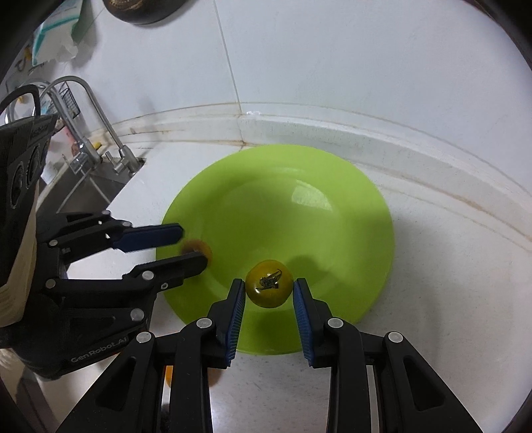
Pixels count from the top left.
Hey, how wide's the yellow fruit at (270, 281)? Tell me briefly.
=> Just about 2.8 cm.
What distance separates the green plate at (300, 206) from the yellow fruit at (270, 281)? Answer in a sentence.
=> They're about 10.5 cm apart.
